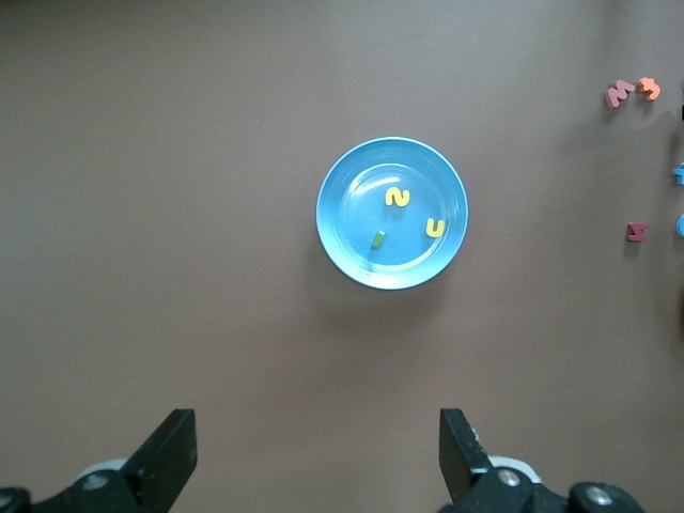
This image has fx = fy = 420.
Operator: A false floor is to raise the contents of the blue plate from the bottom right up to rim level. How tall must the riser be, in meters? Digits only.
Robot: 0.02
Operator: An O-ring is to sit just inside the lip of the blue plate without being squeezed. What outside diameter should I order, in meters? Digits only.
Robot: 0.18
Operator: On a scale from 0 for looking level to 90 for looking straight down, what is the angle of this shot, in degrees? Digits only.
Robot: 85
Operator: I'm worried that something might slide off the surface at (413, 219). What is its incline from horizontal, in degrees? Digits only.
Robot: 1
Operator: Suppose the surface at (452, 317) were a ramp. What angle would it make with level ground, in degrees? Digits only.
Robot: 0
